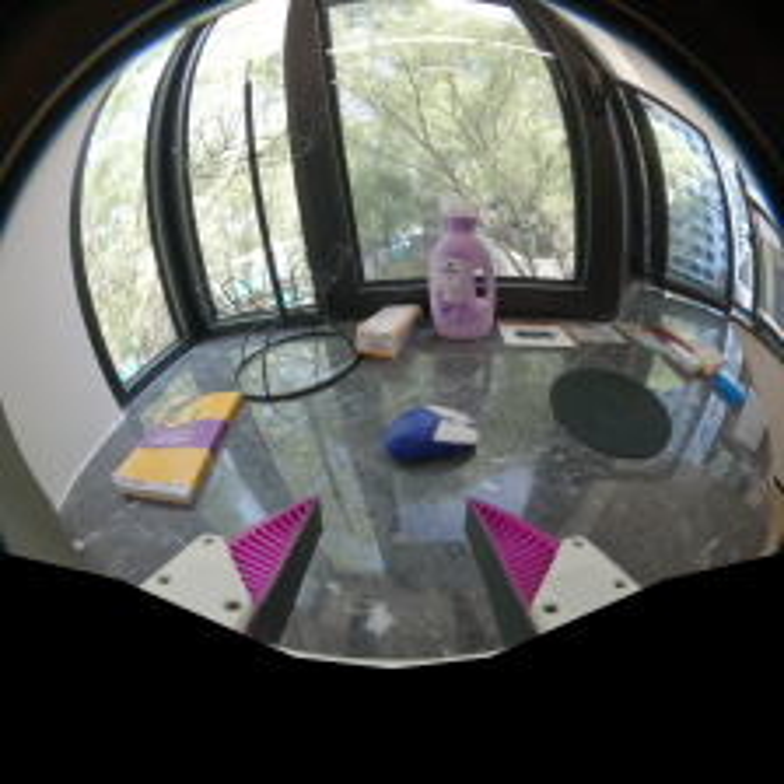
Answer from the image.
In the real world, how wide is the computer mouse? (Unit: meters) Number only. 0.054
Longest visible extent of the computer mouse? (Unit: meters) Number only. 0.103
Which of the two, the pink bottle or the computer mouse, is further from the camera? pink bottle
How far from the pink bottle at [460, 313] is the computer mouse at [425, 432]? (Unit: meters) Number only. 0.316
